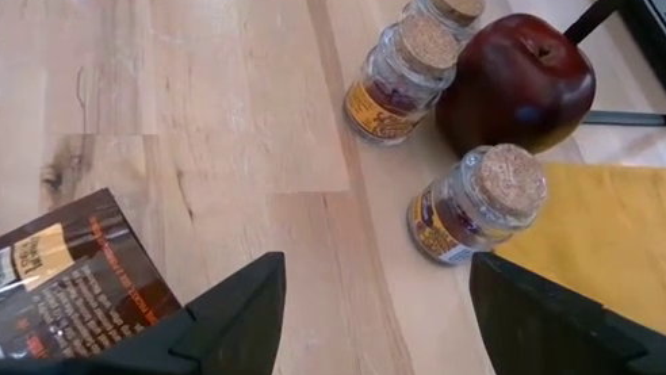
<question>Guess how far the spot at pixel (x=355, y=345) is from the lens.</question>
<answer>182 mm.</answer>
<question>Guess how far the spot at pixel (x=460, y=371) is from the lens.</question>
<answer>192 mm.</answer>
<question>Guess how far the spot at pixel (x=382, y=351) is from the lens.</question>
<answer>185 mm.</answer>
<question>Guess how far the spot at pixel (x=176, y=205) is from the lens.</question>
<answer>185 mm.</answer>
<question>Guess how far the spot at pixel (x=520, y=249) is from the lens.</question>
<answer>229 mm.</answer>
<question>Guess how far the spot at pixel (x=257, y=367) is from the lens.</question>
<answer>81 mm.</answer>
